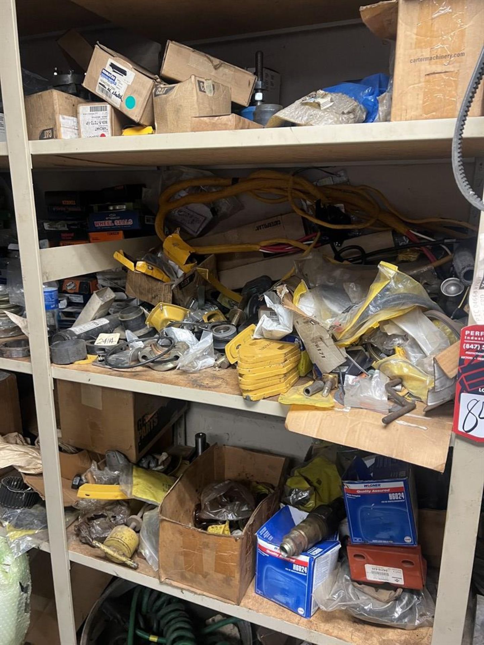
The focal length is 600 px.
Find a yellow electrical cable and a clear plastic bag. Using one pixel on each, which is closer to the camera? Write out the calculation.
Yellow electrical cable: pixel (289, 193), depth ~ 158.8 cm
Clear plastic bag: pixel (372, 607), depth ~ 139.0 cm
Compare the depths: 139.0 < 158.8
Answer: clear plastic bag
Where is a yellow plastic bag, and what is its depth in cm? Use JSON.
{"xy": [382, 303], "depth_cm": 124.3}
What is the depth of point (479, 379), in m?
1.064
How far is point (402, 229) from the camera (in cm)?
155.1
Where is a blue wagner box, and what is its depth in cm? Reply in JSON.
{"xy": [291, 571], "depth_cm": 141.4}
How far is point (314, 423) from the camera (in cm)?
119.3
